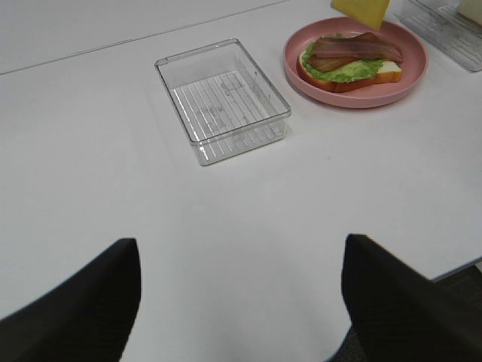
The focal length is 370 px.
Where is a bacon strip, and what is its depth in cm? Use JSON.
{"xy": [365, 45], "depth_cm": 55.8}
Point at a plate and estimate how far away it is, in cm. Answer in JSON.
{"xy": [377, 94], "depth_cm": 53.4}
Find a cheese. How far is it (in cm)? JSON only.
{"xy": [367, 11], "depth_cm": 60.3}
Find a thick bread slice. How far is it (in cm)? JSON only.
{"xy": [388, 73], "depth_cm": 53.6}
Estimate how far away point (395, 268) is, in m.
0.09
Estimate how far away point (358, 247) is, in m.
0.11
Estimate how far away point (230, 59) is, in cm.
58.7
